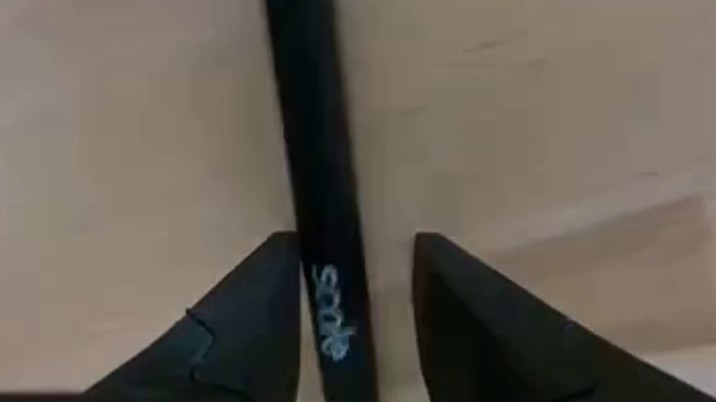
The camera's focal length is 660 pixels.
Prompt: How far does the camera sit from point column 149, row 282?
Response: 11.9 centimetres

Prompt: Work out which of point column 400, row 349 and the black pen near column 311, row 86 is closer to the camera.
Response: The black pen near column 311, row 86

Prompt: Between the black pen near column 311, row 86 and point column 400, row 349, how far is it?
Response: 5.6 centimetres

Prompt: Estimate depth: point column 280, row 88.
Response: 9.8 centimetres

